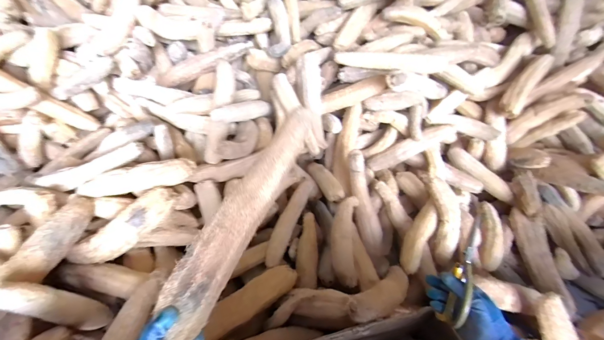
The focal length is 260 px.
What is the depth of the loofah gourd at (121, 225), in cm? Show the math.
Endpoints: (75, 263), (172, 189)
Physical size ≈ 35.3 cm
Size in the image = √((172 - 75)² + (263 - 189)²) = 122 px
Depth = focal length · physical size / size in the image = 260 · 35.3 / 122 = 75.2 cm
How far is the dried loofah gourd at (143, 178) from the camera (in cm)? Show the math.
Endpoints: (76, 189), (196, 167)
Physical size ≈ 36.8 cm
Size in the image = √((196 - 76)² + (189 - 167)²) = 122 px
Depth = focal length · physical size / size in the image = 260 · 36.8 / 122 = 78.4 cm
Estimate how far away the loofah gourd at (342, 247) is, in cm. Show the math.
Endpoints: (349, 196), (348, 287)
Physical size ≈ 29.6 cm
Size in the image = √((349 - 348)² + (287 - 196)²) = 91 px
Depth = focal length · physical size / size in the image = 260 · 29.6 / 91 = 84.6 cm
